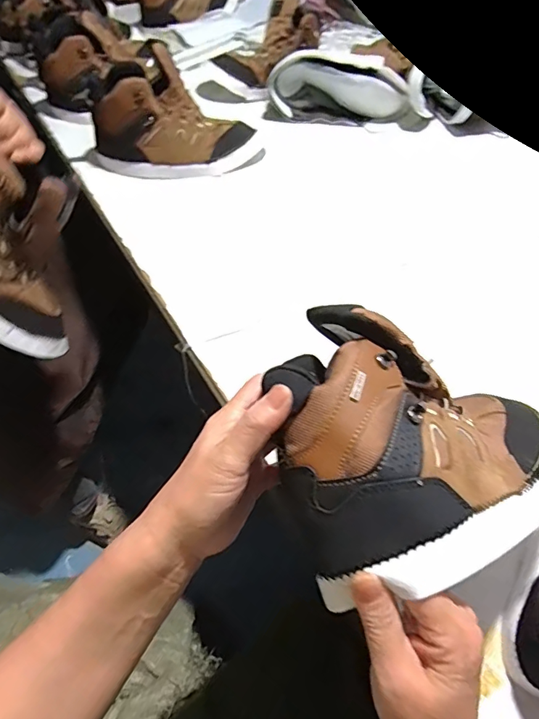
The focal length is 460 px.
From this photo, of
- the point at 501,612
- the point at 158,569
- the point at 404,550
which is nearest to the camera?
the point at 404,550

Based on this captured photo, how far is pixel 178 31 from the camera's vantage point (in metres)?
1.123

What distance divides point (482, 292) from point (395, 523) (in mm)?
581

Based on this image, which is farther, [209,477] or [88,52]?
[88,52]

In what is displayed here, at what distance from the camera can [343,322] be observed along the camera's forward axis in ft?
1.030

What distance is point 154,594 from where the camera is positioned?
27.1 centimetres

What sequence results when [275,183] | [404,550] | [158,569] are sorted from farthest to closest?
[275,183]
[158,569]
[404,550]

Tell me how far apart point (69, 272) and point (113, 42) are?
17.44 inches

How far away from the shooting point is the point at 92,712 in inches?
10.97

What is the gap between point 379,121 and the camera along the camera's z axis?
903 millimetres

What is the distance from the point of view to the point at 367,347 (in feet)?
0.938

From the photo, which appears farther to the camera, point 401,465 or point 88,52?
point 88,52

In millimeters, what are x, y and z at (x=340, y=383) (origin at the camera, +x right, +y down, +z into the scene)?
(40, 13, 260)

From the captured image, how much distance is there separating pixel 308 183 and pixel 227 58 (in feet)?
1.230

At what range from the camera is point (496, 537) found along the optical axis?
0.245 metres

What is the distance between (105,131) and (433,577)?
0.782 metres

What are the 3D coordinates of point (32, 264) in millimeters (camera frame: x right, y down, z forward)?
(-307, -124, 596)

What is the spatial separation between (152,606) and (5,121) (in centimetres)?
54.4

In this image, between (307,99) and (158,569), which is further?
(307,99)

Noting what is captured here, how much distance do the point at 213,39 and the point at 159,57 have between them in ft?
1.790

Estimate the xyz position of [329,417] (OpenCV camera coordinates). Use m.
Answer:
(0.033, 0.032, 0.253)

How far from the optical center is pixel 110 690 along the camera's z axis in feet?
0.928

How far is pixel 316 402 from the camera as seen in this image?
0.258 metres
